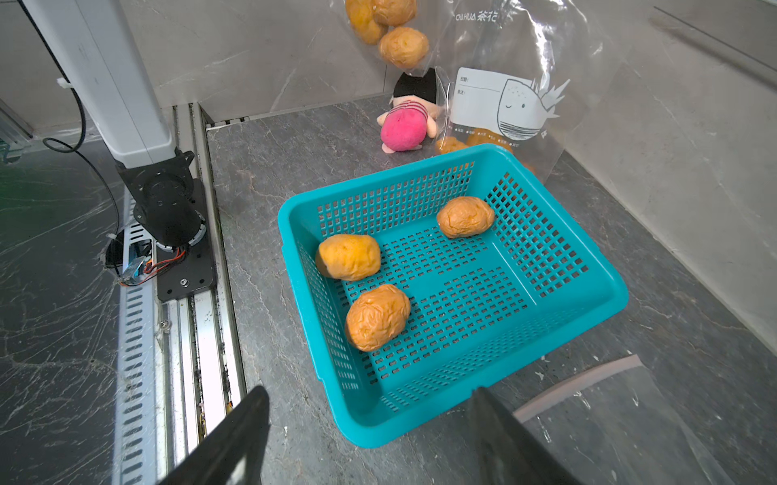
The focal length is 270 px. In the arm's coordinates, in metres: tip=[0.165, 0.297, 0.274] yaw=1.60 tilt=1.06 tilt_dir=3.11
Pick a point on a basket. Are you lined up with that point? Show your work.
Basket: pixel (589, 293)
Where the gripper would land, going straight down: (357, 420)
Error right in the image ≈ 0.278 m
Error up in the image ≈ 0.128 m
Image right, in the arm's axes = (cos(yaw), sin(yaw)) = (cos(1.60), sin(1.60)) = (-0.029, 1.000)
Image up, in the arm's axes = (-sin(yaw), cos(yaw)) = (-1.000, -0.029)
Move = error right × image right + error up × image up = 0.278 × (-0.029, 1.000) + 0.128 × (-1.000, -0.029) = (-0.136, 0.274) m
Goal = tip + move = (0.165, 0.297) + (-0.136, 0.274) = (0.029, 0.571) m
Distance to move = √((-0.136)² + 0.274²) = 0.306 m
Lined up (within 0.02 m)? 0.306 ≥ 0.02, so no
